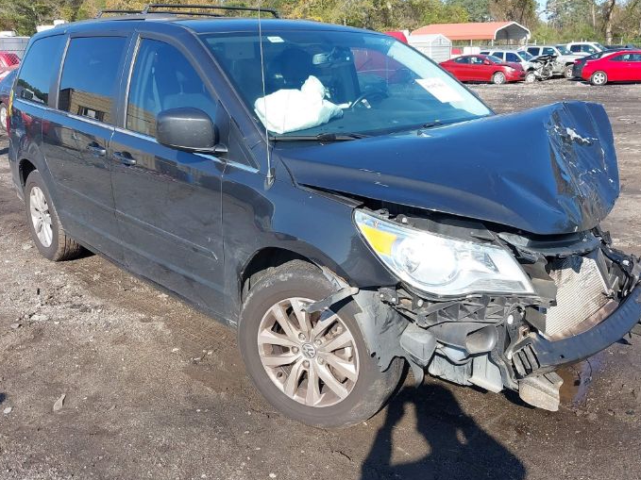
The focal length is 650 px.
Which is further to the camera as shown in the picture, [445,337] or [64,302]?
[64,302]

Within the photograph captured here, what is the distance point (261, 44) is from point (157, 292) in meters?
2.39

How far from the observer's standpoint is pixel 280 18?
15.1 ft

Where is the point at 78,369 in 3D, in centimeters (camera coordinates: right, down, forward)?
(-143, 77, 388)

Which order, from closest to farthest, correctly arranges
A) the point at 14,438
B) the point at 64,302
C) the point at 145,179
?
1. the point at 14,438
2. the point at 145,179
3. the point at 64,302

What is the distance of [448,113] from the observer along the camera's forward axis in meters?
3.94

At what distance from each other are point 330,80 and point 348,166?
1.05 m

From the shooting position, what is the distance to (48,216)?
548 cm

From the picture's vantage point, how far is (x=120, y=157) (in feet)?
13.1

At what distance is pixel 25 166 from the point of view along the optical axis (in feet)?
18.5

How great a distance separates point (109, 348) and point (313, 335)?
171 centimetres

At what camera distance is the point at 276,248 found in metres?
3.18

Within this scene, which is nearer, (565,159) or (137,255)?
(565,159)

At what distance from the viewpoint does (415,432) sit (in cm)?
316

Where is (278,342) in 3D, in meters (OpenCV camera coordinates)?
(-0.20, 0.50, 3.19)

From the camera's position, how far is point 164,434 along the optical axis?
3225mm

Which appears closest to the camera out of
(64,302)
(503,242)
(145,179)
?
(503,242)

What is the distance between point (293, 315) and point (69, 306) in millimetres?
2364

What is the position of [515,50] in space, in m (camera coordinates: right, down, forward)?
(10.55, -10.24, 34.63)

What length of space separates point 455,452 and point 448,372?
49 centimetres

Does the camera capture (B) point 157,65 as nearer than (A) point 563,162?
No

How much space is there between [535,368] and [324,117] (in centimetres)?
168

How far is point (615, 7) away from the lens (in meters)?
57.8
